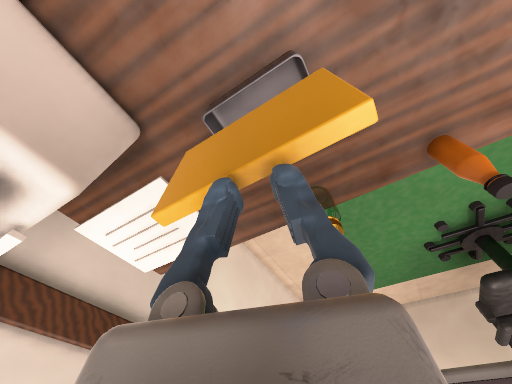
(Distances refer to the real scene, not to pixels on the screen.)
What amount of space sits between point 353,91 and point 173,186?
140 millimetres

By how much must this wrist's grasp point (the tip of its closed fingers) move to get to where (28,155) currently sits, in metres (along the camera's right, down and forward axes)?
(-0.207, -0.031, 0.071)

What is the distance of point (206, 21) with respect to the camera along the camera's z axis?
269 mm

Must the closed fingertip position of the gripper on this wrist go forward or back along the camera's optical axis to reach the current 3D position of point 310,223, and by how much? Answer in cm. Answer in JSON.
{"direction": "back", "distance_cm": 4.0}

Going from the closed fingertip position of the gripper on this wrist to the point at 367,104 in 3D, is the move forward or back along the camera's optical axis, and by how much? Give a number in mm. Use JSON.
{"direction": "back", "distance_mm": 19}

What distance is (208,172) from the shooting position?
0.493ft

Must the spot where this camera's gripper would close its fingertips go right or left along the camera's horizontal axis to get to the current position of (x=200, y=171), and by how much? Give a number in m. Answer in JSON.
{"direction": "left", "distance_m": 0.042}

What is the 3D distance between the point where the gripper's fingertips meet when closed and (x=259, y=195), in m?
0.318

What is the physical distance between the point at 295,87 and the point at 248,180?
102mm

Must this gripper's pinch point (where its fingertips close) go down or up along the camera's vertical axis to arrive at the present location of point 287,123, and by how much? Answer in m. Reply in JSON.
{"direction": "up", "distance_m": 0.041}

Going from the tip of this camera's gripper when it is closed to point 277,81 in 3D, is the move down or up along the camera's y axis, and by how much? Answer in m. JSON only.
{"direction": "up", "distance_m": 0.157}

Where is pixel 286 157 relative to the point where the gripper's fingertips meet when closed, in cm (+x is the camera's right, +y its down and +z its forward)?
(1.7, -1.7, -0.1)

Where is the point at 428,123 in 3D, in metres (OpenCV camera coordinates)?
(0.281, -0.112, 0.348)

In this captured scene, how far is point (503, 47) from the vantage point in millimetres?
285

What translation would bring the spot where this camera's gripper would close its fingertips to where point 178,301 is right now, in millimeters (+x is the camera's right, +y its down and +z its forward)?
(-25, 38, -54)

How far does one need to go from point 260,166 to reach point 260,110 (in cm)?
8.4

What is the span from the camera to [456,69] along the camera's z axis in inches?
11.85

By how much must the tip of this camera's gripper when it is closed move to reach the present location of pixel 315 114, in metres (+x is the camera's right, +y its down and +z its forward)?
(0.034, -0.042, 0.000)

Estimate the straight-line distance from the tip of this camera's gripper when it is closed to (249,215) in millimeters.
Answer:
357

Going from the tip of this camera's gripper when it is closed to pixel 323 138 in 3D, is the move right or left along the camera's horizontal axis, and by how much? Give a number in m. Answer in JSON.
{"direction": "right", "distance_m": 0.036}
